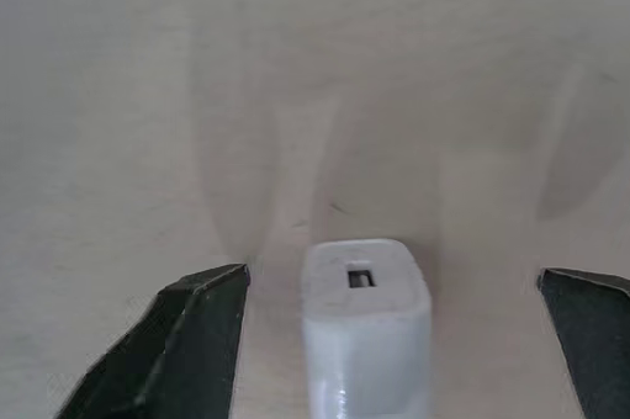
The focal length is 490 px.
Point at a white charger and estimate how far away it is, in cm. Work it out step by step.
Pixel: (365, 309)
Endpoints: (307, 377), (428, 377)
Size in pixels = 428 - 307 = 121 px
Actual size ≈ 2.2 cm
Distance = focal length × actual size / size in pixels = 490 × 2.2 / 121 = 8.9 cm
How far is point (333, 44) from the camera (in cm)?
9.6
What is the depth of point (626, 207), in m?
0.115
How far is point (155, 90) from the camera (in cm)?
9.9
